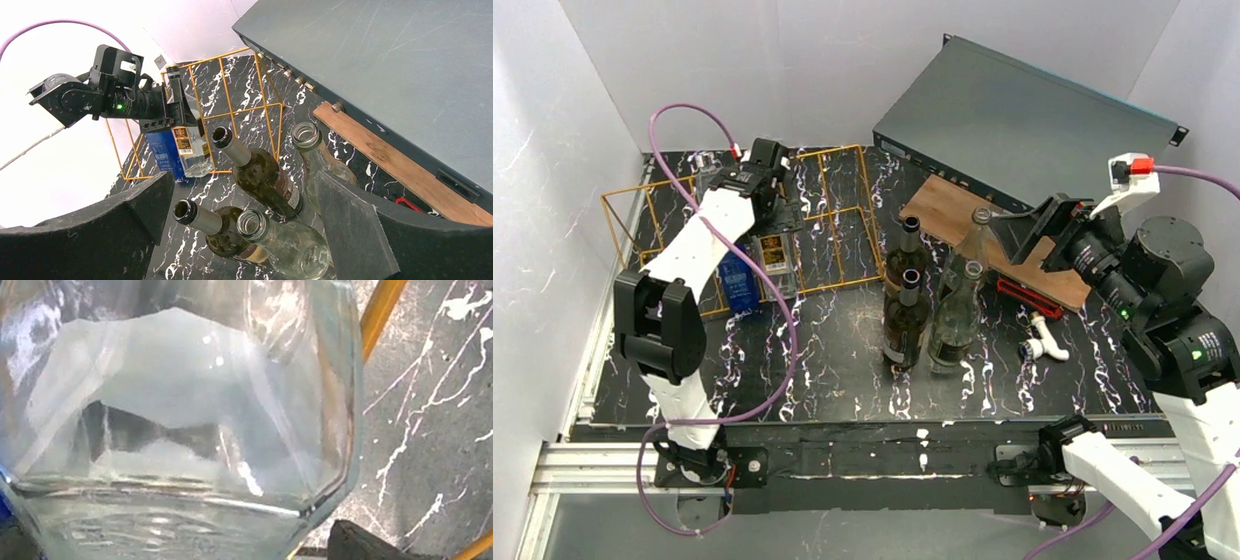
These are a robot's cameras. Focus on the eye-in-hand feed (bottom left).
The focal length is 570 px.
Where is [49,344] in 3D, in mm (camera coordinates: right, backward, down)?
(-30, -86, -12)

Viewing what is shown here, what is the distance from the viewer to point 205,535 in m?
0.102

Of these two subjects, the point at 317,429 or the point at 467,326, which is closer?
the point at 317,429

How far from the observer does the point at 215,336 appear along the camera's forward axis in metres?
0.084

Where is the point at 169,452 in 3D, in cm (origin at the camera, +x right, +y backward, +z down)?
(-1.2, -8.6, 0.5)

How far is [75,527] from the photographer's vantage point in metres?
0.100

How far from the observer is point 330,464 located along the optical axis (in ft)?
0.305

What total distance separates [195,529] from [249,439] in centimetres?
2.3

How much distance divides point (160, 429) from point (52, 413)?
17 millimetres

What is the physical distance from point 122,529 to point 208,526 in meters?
0.016

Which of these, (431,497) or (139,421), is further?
(431,497)

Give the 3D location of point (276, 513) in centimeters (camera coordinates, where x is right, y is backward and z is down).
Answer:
(0.5, -9.3, 1.5)

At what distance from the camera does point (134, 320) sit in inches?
3.23

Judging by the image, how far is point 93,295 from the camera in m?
0.081

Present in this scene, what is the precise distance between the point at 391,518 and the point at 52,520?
0.224 metres

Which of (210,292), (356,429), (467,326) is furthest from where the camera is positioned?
(467,326)

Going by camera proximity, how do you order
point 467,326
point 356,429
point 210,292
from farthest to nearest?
point 467,326 > point 356,429 > point 210,292

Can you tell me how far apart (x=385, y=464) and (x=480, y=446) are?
0.046 meters

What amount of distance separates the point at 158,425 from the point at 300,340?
0.025 m

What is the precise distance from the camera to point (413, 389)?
0.278 metres

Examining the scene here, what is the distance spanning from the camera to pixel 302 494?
9.1 cm

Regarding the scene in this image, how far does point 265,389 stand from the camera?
88mm
